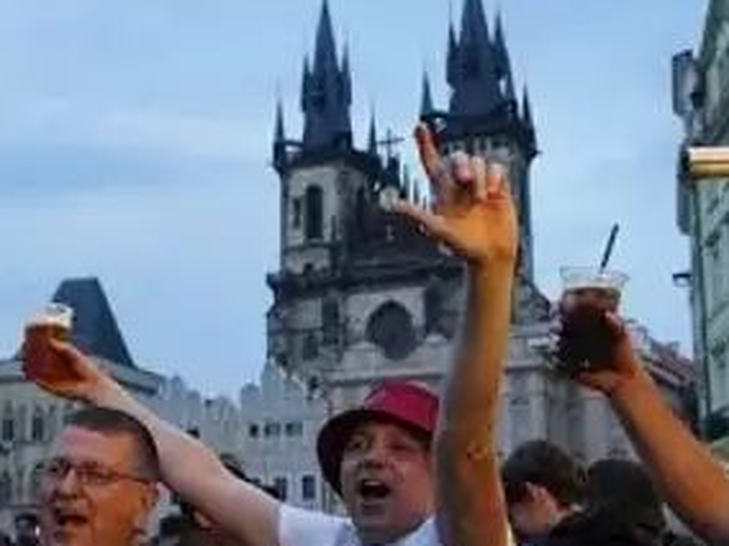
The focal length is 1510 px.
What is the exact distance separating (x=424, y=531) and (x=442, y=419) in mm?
376

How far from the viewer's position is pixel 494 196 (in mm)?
2841

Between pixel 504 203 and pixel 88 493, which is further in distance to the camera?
pixel 88 493

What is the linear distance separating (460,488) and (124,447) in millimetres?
1020

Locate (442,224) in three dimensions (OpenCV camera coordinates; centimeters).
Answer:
(15, -9, 279)

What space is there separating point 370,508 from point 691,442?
28.9 inches

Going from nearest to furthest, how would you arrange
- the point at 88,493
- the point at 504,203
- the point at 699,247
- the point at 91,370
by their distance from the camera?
the point at 504,203, the point at 88,493, the point at 91,370, the point at 699,247

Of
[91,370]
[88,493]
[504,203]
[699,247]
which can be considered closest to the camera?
[504,203]

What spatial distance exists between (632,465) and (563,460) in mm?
929

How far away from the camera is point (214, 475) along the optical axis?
4.11 meters

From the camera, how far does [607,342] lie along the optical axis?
3175 millimetres

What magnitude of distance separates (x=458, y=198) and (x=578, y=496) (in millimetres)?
2799

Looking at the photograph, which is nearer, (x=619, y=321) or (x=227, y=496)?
(x=619, y=321)

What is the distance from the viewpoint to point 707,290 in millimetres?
44888

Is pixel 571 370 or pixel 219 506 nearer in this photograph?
pixel 571 370

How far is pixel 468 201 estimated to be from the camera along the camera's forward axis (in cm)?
283

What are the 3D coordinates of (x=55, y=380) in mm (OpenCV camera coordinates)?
(-834, 291, 4147)

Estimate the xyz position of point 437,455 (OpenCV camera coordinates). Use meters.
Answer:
(0.14, 0.36, 2.94)

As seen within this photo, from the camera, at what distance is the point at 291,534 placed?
3739 mm

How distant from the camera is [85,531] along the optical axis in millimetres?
3423

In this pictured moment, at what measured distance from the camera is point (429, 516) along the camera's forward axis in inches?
131

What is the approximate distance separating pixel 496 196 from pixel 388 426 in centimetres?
81

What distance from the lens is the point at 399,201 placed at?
9.17 feet
